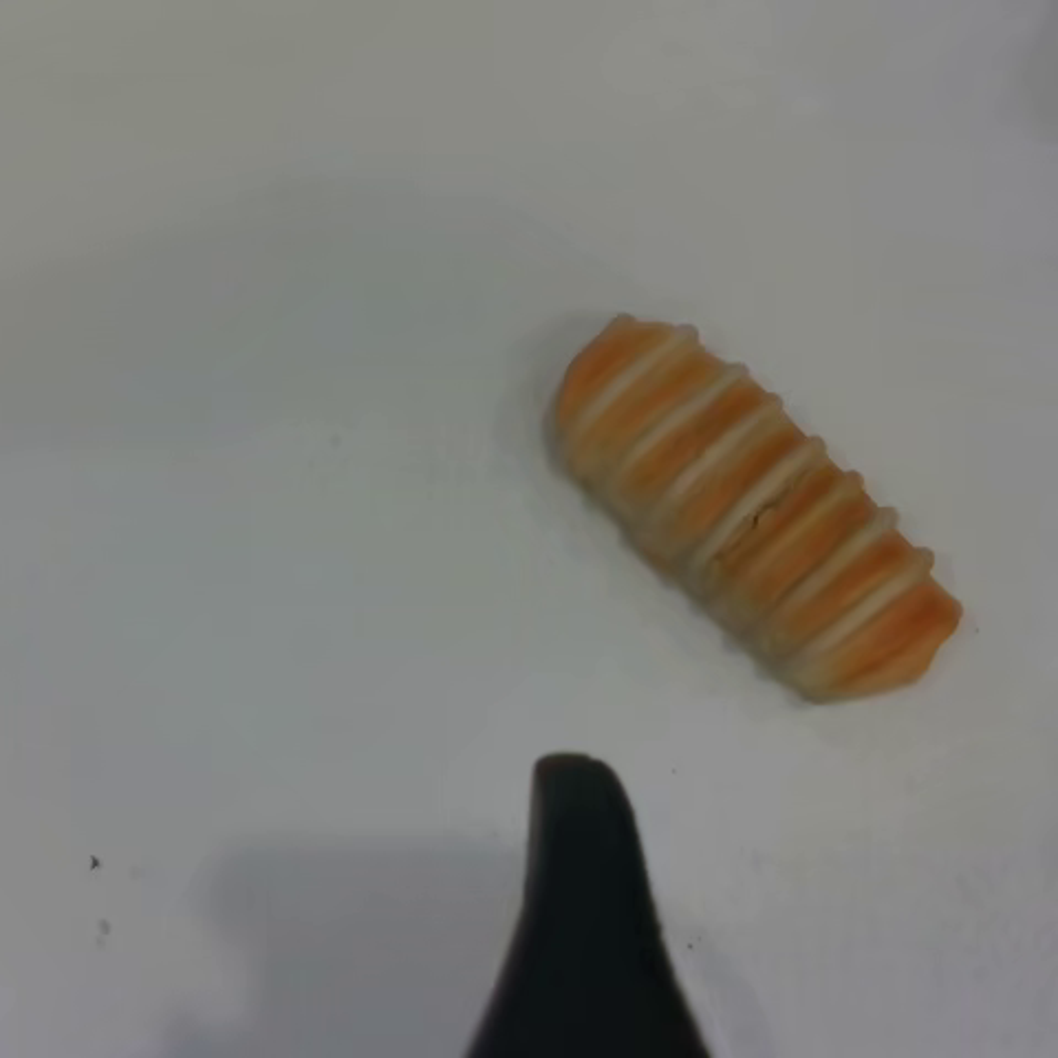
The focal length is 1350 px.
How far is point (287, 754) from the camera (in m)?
0.448
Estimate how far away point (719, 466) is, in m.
0.426
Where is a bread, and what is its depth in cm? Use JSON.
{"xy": [750, 536], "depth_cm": 42.0}
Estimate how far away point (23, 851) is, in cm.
44.2
